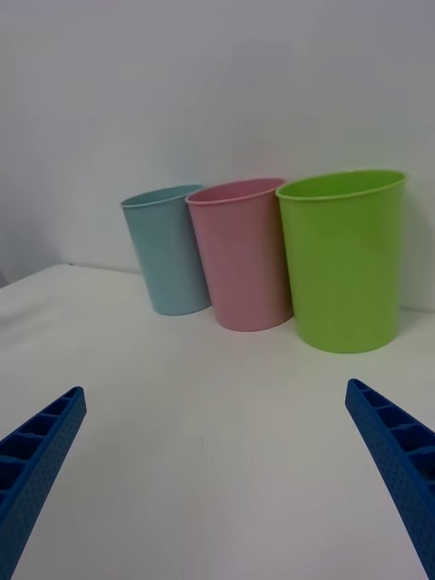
What is the direct line distance between the surface at (219, 245) and the surface at (328, 272), in centimetres? Answer: around 16.2 cm
nearer the camera? the surface at (43, 364) or the surface at (306, 101) Answer: the surface at (306, 101)
How far away does the surface at (328, 272) sit from the point where this was shot, in centimetres? Answer: around 43.8 cm
Determine whether the surface at (73, 497) is positioned at a distance of less than 60 cm from the camera. Write 1 for yes and 0 for no. Answer: 1
Quick one: depth of the surface at (219, 245), in centimetres? Answer: around 52.0 cm
Depth estimate for the surface at (420, 111), please. (Unit: centimetres) Answer: around 41.1 cm
So how far is the surface at (43, 364) from the surface at (390, 282), in centimetres? Answer: around 55.8 cm
Check whether the distance from the camera to the surface at (390, 282) is below 20 cm. Write 1 for yes and 0 for no. Answer: 0
